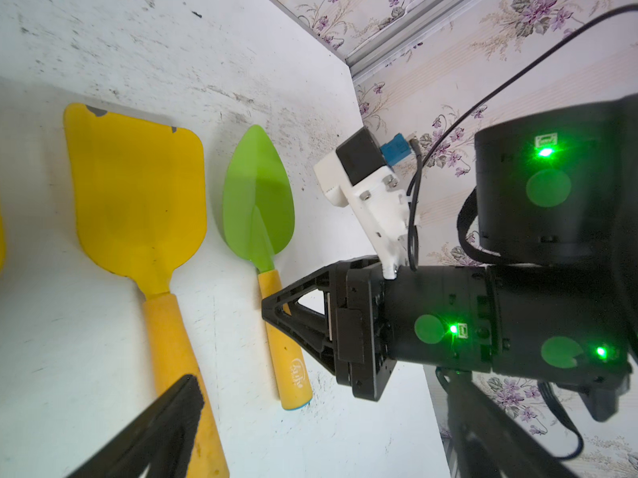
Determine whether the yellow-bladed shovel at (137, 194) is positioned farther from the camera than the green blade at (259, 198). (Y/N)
N
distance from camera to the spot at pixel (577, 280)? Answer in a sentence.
The spot at pixel (577, 280) lies at roughly 116 millimeters from the camera.
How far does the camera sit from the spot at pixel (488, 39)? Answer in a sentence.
The depth at the spot at pixel (488, 39) is 439 millimeters.
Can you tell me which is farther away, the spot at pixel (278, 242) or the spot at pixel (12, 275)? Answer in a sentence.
Looking at the spot at pixel (278, 242) and the spot at pixel (12, 275), the one further back is the spot at pixel (278, 242).
